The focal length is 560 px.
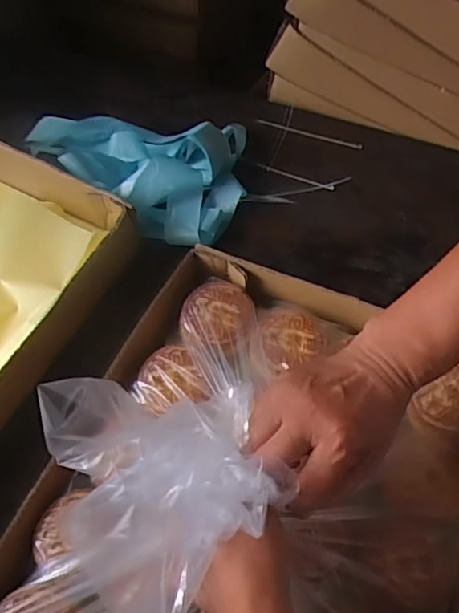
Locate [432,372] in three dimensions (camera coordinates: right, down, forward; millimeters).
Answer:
(142, 46, 386)

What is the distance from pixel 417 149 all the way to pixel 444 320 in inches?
17.26

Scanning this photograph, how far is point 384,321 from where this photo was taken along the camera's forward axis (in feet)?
1.329

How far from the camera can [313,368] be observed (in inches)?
15.77

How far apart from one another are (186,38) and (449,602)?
1.150m

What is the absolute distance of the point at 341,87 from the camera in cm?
75.6

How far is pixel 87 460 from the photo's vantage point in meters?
0.400

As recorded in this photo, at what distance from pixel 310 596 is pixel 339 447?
0.126m

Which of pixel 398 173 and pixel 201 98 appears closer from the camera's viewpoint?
pixel 398 173

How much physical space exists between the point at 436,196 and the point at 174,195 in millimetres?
328

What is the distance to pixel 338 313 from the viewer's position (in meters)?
0.555

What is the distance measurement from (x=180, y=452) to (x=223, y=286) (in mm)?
230

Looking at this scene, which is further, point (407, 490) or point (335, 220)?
point (335, 220)

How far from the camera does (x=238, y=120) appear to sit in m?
0.783

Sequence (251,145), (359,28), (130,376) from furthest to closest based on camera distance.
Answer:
(251,145)
(359,28)
(130,376)

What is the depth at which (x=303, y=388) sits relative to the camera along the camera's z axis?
1.251 feet

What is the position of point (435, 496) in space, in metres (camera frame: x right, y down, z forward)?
(0.166, 0.153, 0.447)

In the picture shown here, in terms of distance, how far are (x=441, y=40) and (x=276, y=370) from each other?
0.447m

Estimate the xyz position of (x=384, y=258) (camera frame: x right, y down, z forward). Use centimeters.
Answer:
(18.3, -5.6, 65.2)

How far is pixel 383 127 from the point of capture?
767 millimetres

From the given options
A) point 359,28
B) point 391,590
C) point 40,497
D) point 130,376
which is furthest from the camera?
point 359,28

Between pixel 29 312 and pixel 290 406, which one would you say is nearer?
pixel 290 406

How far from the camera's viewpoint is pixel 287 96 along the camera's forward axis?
810 mm
